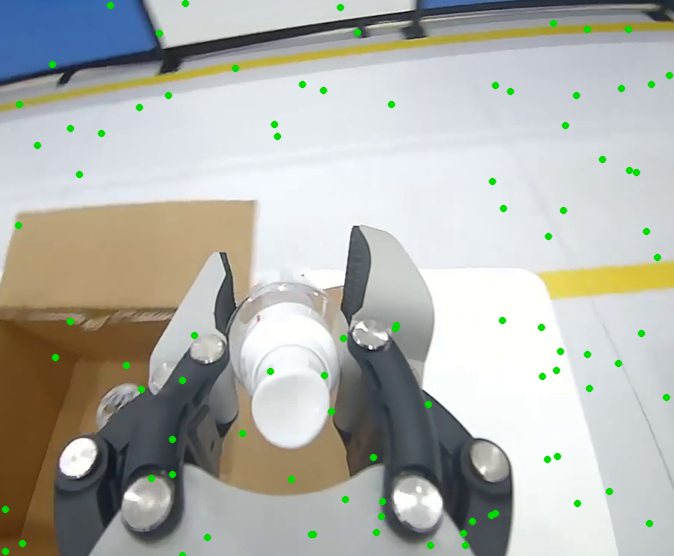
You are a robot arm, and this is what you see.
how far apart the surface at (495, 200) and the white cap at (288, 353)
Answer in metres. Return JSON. {"result_m": 1.43}
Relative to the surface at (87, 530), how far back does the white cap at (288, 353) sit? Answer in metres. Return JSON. {"result_m": 0.03}
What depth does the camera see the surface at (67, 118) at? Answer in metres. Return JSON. {"result_m": 1.83}
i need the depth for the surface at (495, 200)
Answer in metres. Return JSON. {"result_m": 1.36}
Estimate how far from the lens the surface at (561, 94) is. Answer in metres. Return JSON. {"result_m": 1.68}
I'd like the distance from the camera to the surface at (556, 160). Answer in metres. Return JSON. {"result_m": 1.46}
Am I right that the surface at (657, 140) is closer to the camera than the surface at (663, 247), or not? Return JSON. {"result": false}
